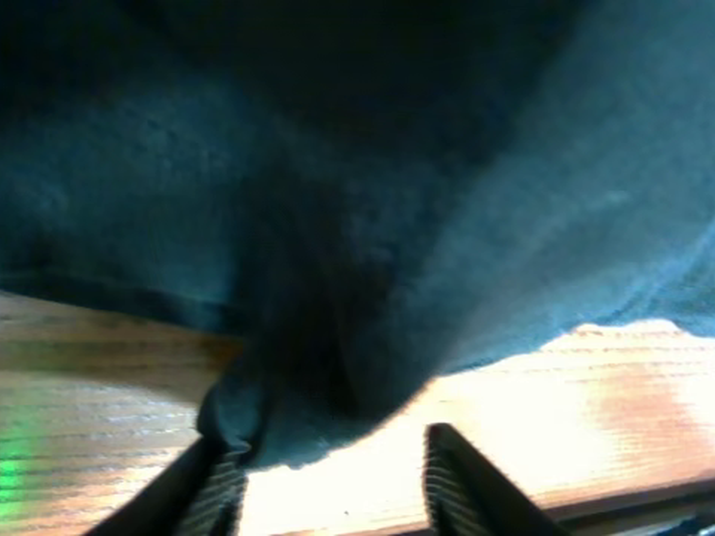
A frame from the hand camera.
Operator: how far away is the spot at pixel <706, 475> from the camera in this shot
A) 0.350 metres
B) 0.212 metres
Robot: A
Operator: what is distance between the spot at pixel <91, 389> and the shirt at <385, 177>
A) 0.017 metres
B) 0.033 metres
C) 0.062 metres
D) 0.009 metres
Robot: C
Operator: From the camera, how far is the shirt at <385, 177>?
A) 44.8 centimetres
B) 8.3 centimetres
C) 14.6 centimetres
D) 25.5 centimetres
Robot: B
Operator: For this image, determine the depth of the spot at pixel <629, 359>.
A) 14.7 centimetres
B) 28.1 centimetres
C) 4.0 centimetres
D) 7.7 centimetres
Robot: A
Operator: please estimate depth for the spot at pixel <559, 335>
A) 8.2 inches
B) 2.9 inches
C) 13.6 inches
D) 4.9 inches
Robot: D
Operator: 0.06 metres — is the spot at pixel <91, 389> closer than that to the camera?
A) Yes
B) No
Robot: B
